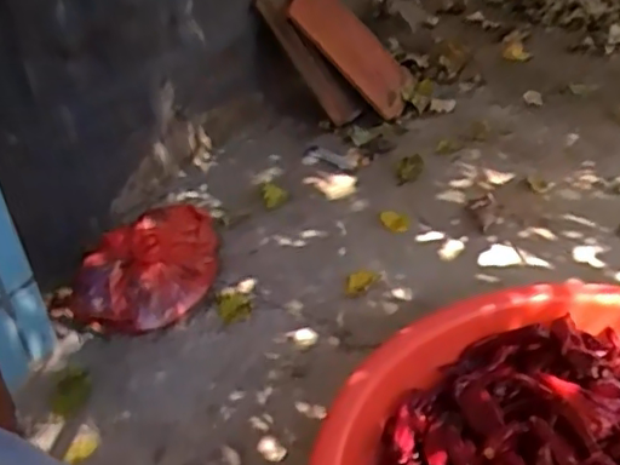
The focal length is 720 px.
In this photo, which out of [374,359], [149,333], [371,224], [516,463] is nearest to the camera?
[516,463]

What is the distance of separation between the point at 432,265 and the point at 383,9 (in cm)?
97.4

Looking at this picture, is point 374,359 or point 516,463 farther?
point 374,359

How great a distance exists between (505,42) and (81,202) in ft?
3.615

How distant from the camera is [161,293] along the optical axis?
4.044 ft

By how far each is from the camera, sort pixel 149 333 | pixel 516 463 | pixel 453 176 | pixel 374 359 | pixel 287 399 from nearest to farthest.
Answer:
pixel 516 463
pixel 374 359
pixel 287 399
pixel 149 333
pixel 453 176

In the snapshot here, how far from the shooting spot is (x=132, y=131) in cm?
126.2

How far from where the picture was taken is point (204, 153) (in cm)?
151.1

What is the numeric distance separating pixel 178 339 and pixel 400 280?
37.6 cm

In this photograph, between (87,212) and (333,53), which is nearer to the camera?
(87,212)

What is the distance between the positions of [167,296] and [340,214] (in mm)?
356

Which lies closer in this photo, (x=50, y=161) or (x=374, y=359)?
(x=374, y=359)

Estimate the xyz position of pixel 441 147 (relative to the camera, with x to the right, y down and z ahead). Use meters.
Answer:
(0.274, -0.178, 1.495)

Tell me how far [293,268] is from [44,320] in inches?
16.33

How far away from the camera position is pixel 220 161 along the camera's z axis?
1.529 meters

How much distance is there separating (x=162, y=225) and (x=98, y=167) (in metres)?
0.158

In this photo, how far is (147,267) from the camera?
3.770 ft

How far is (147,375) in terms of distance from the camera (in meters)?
1.122

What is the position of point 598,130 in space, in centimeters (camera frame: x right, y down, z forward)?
(61.3, -21.7, 151.6)

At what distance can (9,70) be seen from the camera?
3.665 ft

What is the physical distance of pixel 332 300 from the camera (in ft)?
3.840

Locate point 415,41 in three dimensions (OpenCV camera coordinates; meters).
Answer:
(0.268, -0.482, 1.809)

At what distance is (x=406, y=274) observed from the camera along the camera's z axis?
1.202m
